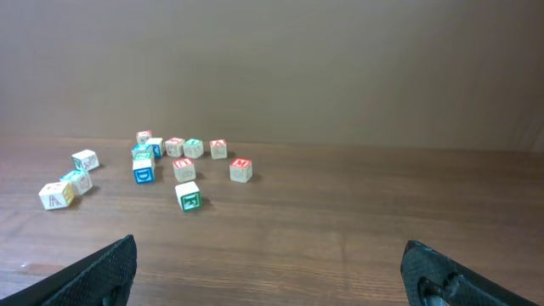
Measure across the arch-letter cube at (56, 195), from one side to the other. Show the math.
True size ~ 3.9 cm
Edge pixels: (54, 182), (58, 208)
Size in the image = sqrt((58 - 54)**2 + (208 - 182)**2) = 26 px
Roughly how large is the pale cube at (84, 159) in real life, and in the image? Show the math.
True size ~ 3.9 cm
Edge pixels: (82, 151), (88, 170)
Size in the image = sqrt((88 - 82)**2 + (170 - 151)**2) = 20 px
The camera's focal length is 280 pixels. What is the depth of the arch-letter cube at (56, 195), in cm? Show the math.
Depth = focal length * true size / size in the image = 280 * 3.9 / 26 = 42.0 cm
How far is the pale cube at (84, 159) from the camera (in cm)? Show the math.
Depth = focal length * true size / size in the image = 280 * 3.9 / 20 = 54.6 cm
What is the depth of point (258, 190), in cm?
46.2
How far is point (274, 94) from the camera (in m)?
0.592
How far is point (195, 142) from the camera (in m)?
0.571
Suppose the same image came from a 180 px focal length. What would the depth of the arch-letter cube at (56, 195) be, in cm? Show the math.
Depth = focal length * true size / size in the image = 180 * 3.9 / 26 = 27.0 cm
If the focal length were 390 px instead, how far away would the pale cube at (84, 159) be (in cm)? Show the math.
Depth = focal length * true size / size in the image = 390 * 3.9 / 20 = 76.0 cm
